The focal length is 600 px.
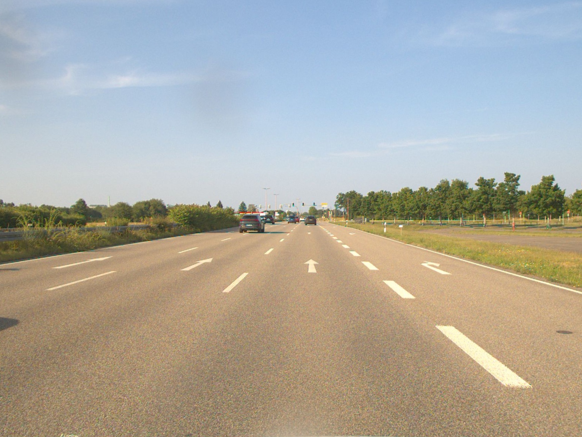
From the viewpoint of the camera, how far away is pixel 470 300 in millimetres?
11044

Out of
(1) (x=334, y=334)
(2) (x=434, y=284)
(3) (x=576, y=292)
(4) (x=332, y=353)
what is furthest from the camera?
(2) (x=434, y=284)

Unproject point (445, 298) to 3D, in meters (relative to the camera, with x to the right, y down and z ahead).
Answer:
(2.92, 1.44, 11.27)

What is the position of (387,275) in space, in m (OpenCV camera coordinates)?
(2.55, 1.43, 15.74)

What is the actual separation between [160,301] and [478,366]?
624cm

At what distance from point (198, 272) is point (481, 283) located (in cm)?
737

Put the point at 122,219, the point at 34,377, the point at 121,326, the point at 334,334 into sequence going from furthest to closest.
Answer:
the point at 122,219 → the point at 121,326 → the point at 334,334 → the point at 34,377

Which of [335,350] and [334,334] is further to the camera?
[334,334]

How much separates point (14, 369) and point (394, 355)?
12.8ft

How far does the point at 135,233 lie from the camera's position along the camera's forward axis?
33.4m

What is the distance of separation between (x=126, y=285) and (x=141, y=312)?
368 centimetres

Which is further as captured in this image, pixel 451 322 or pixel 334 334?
pixel 451 322

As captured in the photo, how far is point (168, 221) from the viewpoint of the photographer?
143 ft

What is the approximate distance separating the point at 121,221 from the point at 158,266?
17402mm

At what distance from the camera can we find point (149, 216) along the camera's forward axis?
42.8m

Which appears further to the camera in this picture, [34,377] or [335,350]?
[335,350]

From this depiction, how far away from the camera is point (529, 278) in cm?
1489

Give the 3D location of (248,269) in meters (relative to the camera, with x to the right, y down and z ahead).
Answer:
(-1.21, 1.39, 17.29)

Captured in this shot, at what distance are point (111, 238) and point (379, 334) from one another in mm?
25870

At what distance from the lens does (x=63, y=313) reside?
938 cm

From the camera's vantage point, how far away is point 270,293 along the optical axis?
1193 centimetres

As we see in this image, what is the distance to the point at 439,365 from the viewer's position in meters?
6.20

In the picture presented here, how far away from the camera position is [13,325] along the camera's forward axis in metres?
8.32
